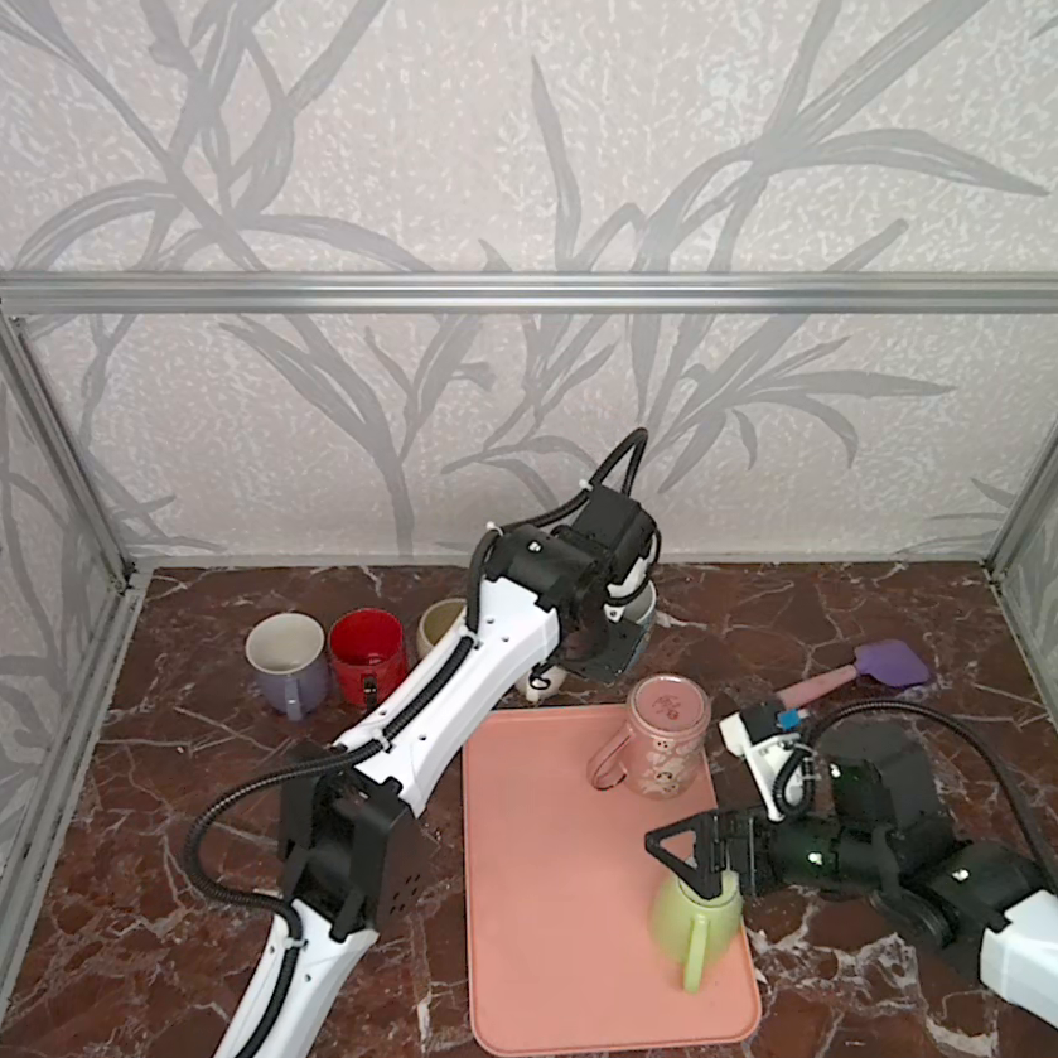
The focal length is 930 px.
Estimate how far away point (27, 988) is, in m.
0.881
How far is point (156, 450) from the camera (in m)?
1.141
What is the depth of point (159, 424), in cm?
111.3
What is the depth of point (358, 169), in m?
0.891
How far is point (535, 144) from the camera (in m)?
0.882
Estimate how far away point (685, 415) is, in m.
1.120
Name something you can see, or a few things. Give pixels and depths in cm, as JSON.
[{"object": "lavender purple mug", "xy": [286, 650], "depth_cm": 106.1}, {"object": "purple pink spatula", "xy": [893, 662], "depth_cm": 114.0}]
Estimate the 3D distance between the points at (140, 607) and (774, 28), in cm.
95.5
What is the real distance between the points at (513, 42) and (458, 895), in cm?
79.0
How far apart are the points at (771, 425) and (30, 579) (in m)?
0.901
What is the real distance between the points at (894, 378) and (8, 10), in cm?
94.3
